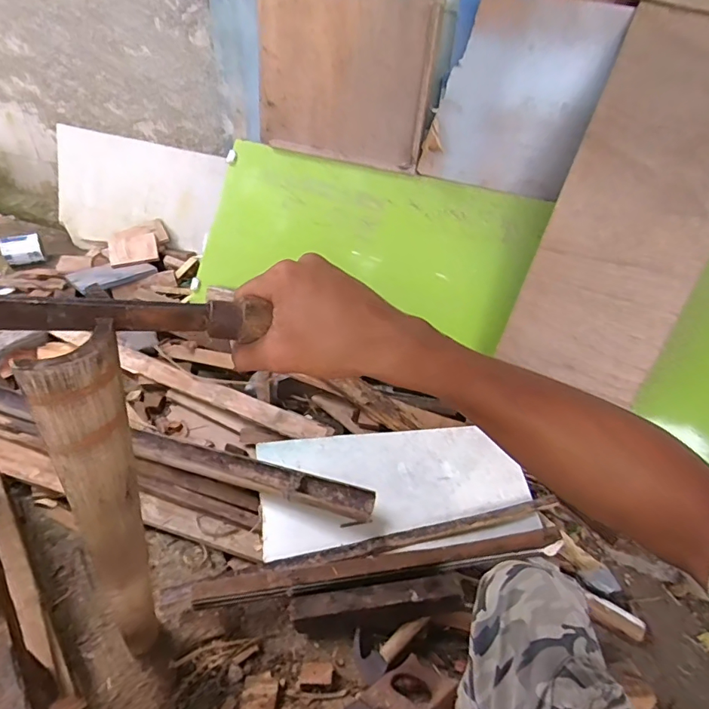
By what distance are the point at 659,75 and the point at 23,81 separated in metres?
2.112

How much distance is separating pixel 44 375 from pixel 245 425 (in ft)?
3.236

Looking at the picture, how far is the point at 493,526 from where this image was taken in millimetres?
1061

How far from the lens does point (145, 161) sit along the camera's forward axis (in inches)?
68.17

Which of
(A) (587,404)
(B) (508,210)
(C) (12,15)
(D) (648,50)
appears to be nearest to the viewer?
(A) (587,404)

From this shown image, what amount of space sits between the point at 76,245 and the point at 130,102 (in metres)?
0.663

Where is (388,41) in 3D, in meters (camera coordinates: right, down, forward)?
(0.084, -0.768, 1.158)

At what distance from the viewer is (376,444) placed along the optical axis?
3.685 feet

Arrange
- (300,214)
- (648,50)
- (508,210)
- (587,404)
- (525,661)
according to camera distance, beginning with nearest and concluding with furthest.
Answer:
(587,404)
(525,661)
(648,50)
(508,210)
(300,214)

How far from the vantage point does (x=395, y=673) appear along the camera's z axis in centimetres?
82.1

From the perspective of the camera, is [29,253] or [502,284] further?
[29,253]

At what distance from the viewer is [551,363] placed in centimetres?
116.2

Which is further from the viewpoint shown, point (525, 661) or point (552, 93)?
point (552, 93)

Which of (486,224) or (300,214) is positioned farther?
(300,214)

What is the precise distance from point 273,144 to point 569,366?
1.041 meters

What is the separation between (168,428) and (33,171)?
5.124 feet

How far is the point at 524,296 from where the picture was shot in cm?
114.9

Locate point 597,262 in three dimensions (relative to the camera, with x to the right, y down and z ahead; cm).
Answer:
(55.5, -21.1, 107.6)

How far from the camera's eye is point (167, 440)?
113.6 cm

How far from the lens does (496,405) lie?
0.296 m

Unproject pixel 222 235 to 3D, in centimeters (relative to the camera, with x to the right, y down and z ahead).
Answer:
(-42.7, -38.6, 153.3)

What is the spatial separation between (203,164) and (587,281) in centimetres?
128.2

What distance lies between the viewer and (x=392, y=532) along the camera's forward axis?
3.442 feet
